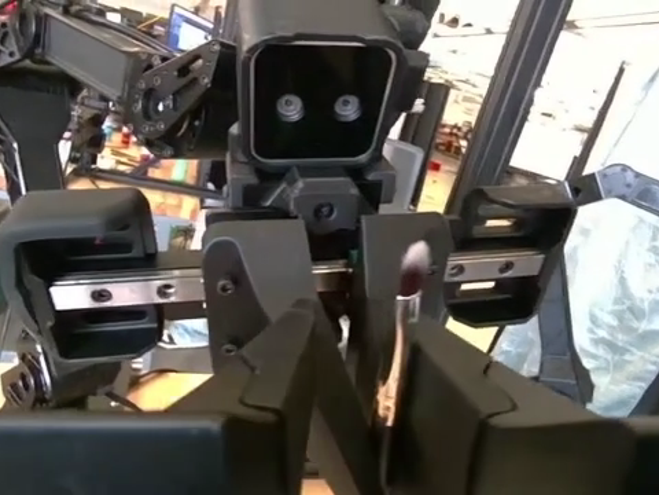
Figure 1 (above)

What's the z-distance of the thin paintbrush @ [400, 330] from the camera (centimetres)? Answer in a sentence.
Measured from the camera, the thin paintbrush @ [400, 330] is 8.8 centimeters away.
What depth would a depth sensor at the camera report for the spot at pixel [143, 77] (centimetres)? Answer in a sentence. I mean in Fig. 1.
The distance from the camera to the spot at pixel [143, 77] is 24.8 centimeters.
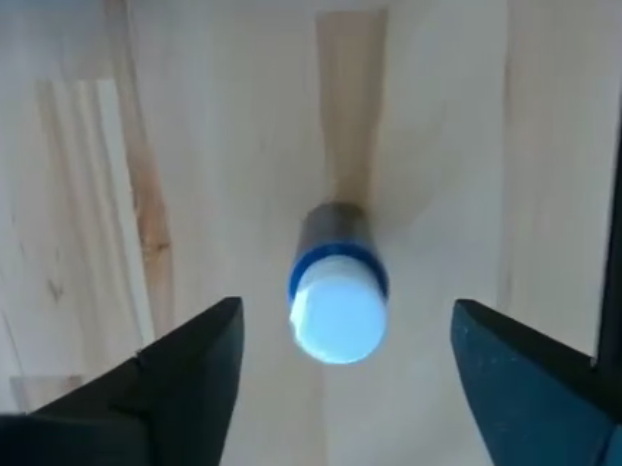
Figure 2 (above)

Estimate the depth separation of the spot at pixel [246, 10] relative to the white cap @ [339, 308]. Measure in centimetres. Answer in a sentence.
With the white cap @ [339, 308] set to zero depth, the spot at pixel [246, 10] sits at 7.5 centimeters.
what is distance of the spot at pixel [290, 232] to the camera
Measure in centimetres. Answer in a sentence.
The z-distance from the camera to the spot at pixel [290, 232] is 22.8 centimeters.
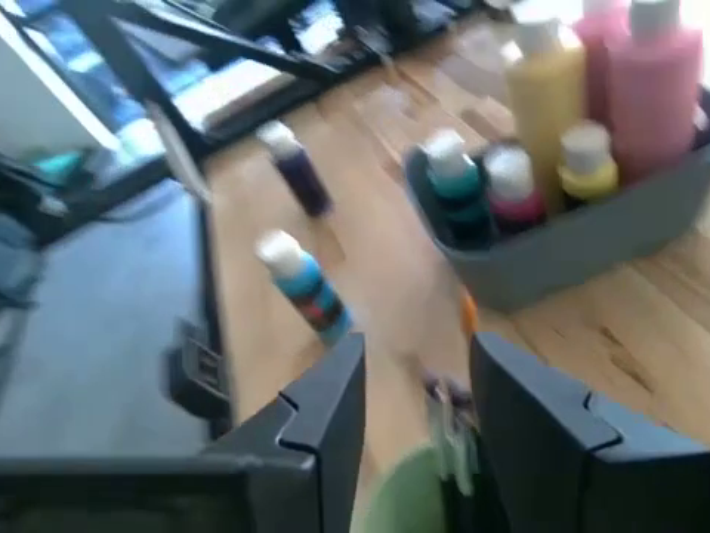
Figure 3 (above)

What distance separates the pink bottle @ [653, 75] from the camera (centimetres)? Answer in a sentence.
Measured from the camera, the pink bottle @ [653, 75] is 25.7 centimeters away.
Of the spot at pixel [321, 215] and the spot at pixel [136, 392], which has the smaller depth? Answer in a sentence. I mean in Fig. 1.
Of the spot at pixel [321, 215] and the spot at pixel [136, 392], the lower depth value goes to the spot at pixel [321, 215].
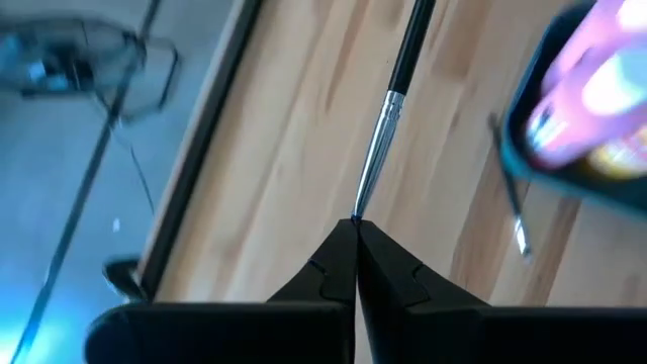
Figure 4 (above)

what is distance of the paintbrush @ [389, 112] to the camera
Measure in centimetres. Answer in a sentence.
Looking through the camera, the paintbrush @ [389, 112] is about 10.0 centimeters away.
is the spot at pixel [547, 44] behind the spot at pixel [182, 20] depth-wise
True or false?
False.
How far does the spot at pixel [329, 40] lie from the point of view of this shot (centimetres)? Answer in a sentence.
Along the camera's viewing axis, the spot at pixel [329, 40] is 39.3 centimeters out.
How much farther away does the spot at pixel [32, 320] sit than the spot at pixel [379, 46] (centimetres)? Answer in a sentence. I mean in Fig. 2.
Compared with the spot at pixel [379, 46], the spot at pixel [32, 320] is farther from the lens by 3.7 centimeters.
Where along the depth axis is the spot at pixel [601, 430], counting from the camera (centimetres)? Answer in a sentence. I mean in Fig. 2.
The distance from the camera to the spot at pixel [601, 430] is 5.9 centimeters.
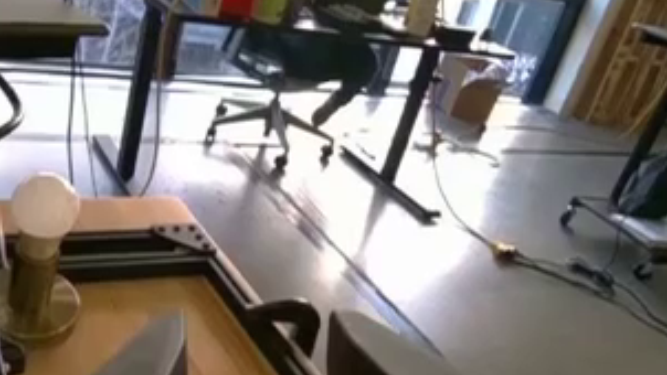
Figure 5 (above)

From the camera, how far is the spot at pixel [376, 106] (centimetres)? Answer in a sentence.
The spot at pixel [376, 106] lies at roughly 438.5 centimeters from the camera.
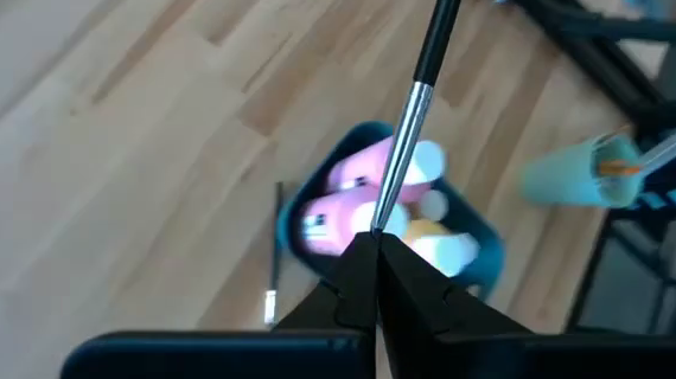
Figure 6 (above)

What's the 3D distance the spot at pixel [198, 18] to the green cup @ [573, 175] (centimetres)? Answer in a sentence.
The Euclidean distance from the spot at pixel [198, 18] to the green cup @ [573, 175] measures 42.2 centimeters.
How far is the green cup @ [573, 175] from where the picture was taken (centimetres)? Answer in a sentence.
The camera is separated from the green cup @ [573, 175] by 41.7 centimeters.
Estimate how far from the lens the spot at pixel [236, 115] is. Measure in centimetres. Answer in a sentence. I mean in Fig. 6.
The camera sees the spot at pixel [236, 115] at a depth of 37.2 centimeters.
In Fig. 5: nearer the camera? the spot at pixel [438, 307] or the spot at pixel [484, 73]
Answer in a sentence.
In the depth comparison of the spot at pixel [438, 307] and the spot at pixel [484, 73], the closer one is the spot at pixel [438, 307].
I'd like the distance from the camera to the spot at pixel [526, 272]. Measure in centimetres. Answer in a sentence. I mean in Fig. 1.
The spot at pixel [526, 272] is at a depth of 17.6 centimeters.
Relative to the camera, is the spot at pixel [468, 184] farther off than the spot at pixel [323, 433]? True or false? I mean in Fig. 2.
False.
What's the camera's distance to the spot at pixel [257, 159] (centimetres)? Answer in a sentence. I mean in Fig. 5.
Looking through the camera, the spot at pixel [257, 159] is about 342.0 centimeters away.
